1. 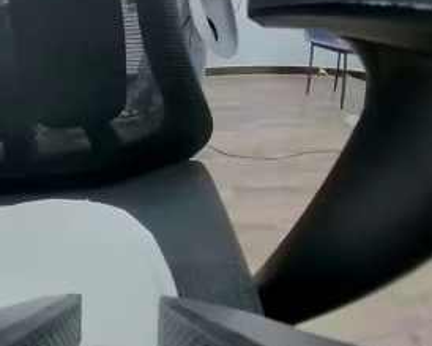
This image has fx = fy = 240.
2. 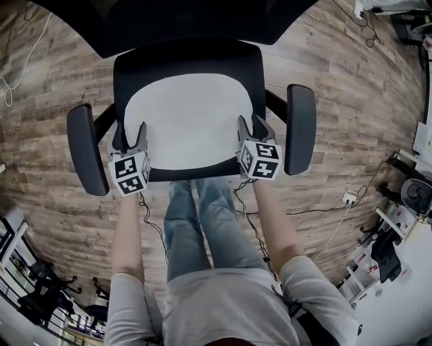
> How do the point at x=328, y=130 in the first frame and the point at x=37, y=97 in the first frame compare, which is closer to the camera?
I'd say the point at x=37, y=97 in the first frame.
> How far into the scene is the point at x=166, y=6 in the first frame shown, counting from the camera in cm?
Somewhere near 21.9 cm.
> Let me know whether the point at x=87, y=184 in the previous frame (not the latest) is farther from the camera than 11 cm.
Yes
